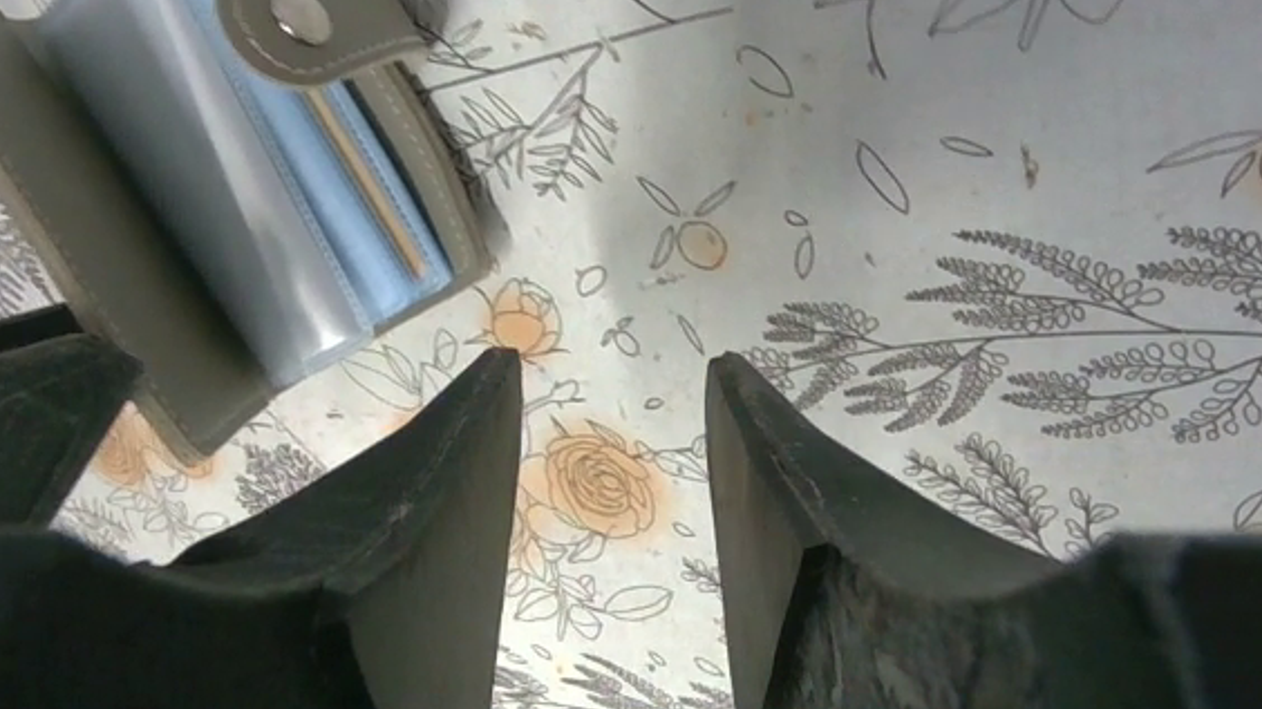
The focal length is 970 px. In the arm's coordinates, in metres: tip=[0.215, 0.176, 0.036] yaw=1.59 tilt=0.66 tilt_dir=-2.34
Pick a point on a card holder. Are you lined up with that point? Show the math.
Card holder: pixel (144, 300)
Spot straight below the gripper: (700, 293)
Offset right in the picture ~ -0.091 m
Offset up in the picture ~ -0.001 m
Picture right, in the arm's axes = (cos(yaw), sin(yaw)) = (cos(1.59), sin(1.59)) = (-0.019, 1.000)
Picture up, in the arm's axes = (-sin(yaw), cos(yaw)) = (-1.000, -0.019)
Move = offset right * picture right + offset up * picture up = -0.091 * (-0.019, 1.000) + (-0.001) * (-1.000, -0.019) = (0.003, -0.091) m
New position = tip + move = (0.215, 0.176) + (0.003, -0.091) = (0.218, 0.085) m
Length of the move = sqrt(0.003**2 + (-0.091)**2) = 0.091 m
Lined up (within 0.02 m)? 0.091 >= 0.02, so no
